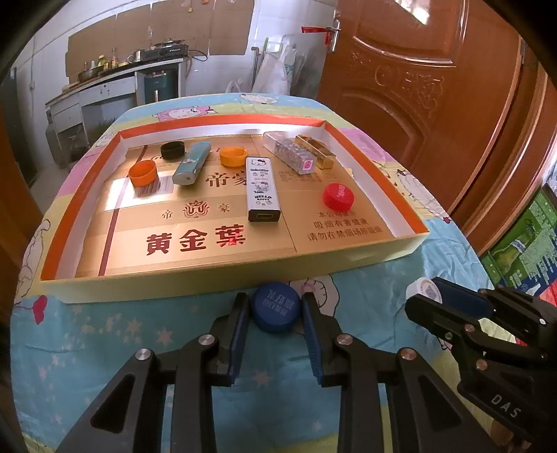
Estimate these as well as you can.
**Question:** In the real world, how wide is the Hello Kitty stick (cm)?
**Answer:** 2.4 centimeters

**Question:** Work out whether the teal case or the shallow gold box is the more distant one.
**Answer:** The teal case

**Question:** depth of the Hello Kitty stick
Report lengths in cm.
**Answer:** 17.2 centimeters

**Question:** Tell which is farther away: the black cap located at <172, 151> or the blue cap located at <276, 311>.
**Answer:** The black cap

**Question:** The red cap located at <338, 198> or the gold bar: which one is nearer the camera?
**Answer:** The red cap

